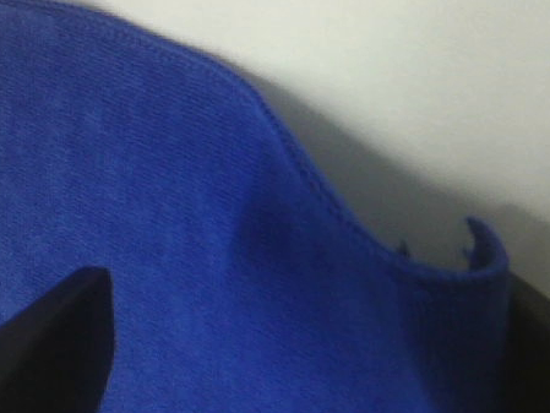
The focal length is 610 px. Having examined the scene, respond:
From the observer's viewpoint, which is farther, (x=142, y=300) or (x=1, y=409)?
(x=142, y=300)

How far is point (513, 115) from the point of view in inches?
4.60

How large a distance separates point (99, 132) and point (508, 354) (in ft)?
0.357

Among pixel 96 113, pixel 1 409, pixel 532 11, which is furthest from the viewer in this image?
pixel 96 113

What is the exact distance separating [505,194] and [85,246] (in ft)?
0.351

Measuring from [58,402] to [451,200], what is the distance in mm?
81

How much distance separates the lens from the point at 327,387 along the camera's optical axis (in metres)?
0.137

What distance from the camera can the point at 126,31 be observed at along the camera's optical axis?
15.0 cm

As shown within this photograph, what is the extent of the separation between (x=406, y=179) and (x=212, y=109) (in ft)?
0.156

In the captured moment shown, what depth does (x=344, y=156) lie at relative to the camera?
0.441 feet

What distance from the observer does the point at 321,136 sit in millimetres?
137

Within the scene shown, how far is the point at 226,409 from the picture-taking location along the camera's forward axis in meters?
0.153

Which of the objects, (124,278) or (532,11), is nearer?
(532,11)

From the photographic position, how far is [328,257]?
0.427 feet

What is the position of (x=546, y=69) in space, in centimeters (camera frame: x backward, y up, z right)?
(-11.2, 2.6, 5.1)

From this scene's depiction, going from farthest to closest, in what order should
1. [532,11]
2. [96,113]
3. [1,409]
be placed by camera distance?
[96,113], [532,11], [1,409]

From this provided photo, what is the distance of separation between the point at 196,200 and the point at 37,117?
53 mm

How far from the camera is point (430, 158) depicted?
12.6 centimetres

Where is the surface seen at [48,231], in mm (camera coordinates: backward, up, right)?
(-171, -6, -62)

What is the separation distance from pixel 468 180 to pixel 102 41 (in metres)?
0.094

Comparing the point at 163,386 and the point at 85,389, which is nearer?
the point at 85,389

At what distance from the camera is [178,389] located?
0.523ft

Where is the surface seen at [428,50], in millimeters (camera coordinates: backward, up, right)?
(-122, 32, 31)
